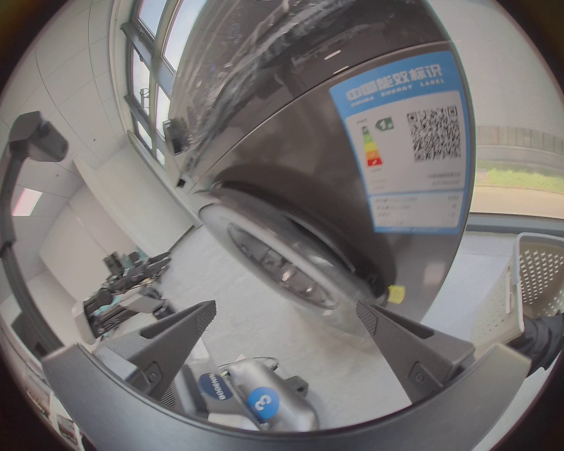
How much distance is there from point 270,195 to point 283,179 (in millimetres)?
32

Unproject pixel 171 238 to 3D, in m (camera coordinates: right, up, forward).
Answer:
(-2.514, -0.288, 3.005)

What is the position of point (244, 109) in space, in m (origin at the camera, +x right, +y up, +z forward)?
(-0.029, 0.087, 0.097)

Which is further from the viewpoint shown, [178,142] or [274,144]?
[178,142]

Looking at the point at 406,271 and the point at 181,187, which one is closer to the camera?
the point at 406,271

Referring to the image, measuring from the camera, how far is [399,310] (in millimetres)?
187

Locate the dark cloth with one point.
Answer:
[546, 341]

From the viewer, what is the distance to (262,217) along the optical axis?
0.452 feet

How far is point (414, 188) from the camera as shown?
0.244 ft

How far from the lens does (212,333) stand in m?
0.86

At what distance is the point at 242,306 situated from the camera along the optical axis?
0.92 m

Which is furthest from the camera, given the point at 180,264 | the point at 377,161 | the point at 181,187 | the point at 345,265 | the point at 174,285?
the point at 180,264

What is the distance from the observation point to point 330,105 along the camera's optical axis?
0.07 m

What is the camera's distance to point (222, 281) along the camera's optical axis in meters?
1.26

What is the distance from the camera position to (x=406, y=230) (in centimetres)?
9.7

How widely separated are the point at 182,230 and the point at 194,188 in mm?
3575

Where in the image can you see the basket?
(538, 277)

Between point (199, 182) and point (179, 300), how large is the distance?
1.79m

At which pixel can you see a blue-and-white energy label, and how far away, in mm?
(410, 141), 59 mm

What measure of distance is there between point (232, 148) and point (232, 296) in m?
1.14
